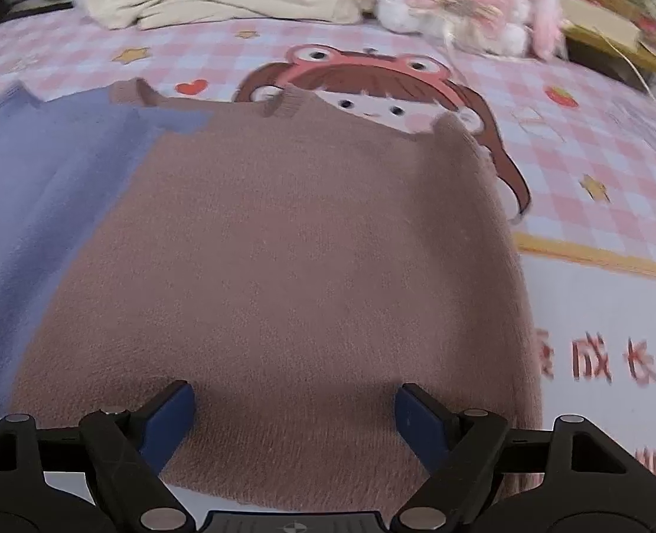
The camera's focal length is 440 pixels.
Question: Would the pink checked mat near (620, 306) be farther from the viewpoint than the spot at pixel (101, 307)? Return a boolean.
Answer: True

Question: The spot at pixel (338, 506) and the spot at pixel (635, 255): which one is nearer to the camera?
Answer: spot at pixel (338, 506)

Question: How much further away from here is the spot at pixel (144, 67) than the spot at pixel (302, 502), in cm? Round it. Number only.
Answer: 21

